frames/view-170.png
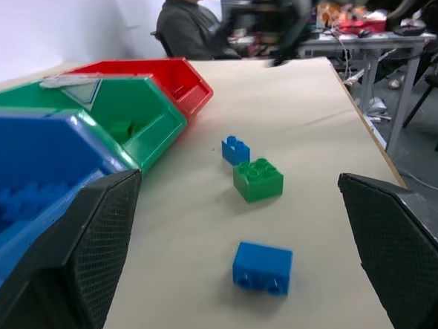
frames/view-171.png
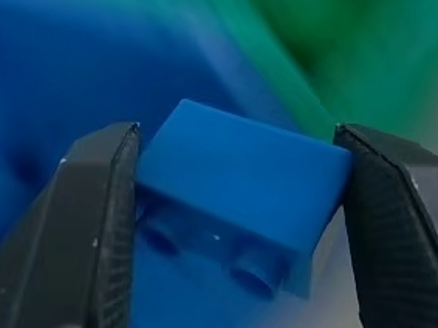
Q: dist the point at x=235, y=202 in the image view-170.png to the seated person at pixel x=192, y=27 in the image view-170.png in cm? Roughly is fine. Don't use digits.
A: Ninety-one centimetres
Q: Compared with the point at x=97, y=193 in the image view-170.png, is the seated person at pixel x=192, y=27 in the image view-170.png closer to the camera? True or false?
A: False
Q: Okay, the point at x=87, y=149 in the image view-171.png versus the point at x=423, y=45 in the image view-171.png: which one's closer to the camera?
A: The point at x=87, y=149 in the image view-171.png
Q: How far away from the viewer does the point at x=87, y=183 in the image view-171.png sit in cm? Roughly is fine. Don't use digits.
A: Eight centimetres
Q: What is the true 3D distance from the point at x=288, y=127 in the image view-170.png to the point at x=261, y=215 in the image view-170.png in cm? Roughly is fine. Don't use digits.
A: Seventeen centimetres
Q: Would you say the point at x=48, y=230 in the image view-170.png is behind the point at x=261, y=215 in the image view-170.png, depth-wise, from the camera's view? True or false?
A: False
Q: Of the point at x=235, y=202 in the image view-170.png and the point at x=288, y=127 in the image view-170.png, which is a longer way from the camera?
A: The point at x=288, y=127 in the image view-170.png
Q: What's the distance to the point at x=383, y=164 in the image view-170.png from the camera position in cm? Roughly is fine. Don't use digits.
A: Twenty-eight centimetres
